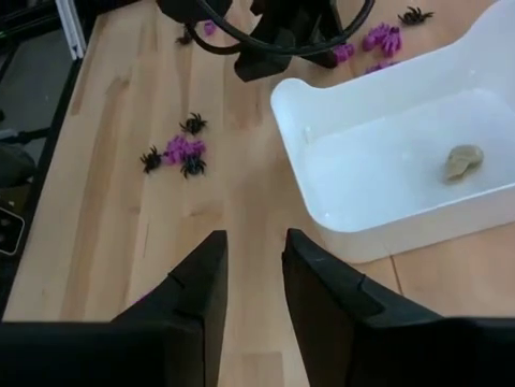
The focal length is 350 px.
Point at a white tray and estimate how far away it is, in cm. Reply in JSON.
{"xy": [372, 130], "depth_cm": 31.4}
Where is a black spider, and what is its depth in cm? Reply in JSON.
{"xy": [415, 16], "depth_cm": 36.8}
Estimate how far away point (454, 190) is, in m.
0.265
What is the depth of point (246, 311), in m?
0.272
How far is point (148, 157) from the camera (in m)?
0.385
